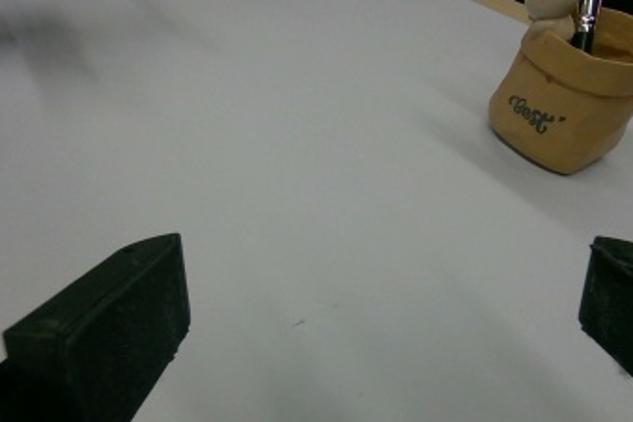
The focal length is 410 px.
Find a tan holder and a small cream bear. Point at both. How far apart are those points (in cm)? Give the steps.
Tan holder: at (570, 94), depth ≈ 22.5 cm
Small cream bear: at (557, 21), depth ≈ 22.2 cm
Gap across the image ≈ 4.0 cm
Depth gap = 22.5 − 22.2 = 0.3 cm
Total distance = √(gap across the image² + depth gap²) = √(4.0² + 0.3²) = 4.0 cm
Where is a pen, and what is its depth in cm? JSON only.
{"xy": [583, 27], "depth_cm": 23.9}
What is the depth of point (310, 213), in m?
0.23
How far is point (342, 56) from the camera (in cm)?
35.6
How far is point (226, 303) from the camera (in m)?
0.19
